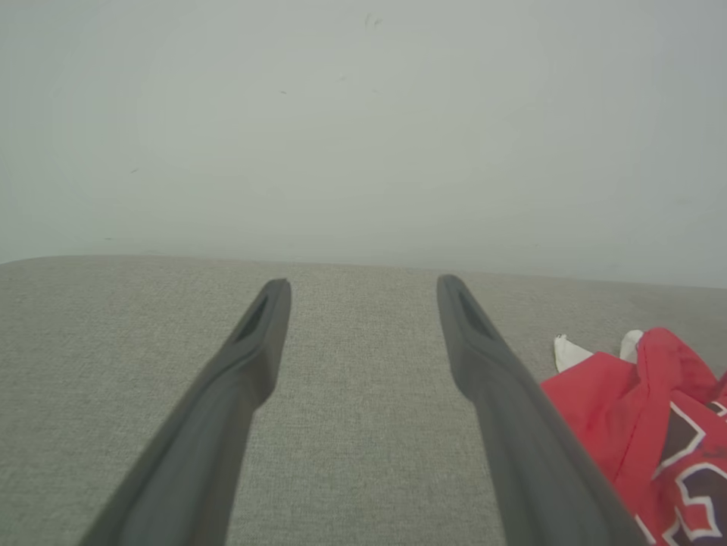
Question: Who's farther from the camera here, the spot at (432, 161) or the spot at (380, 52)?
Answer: the spot at (432, 161)

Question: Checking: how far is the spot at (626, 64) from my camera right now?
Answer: about 467 millimetres

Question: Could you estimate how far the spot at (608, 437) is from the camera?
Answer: about 180 millimetres

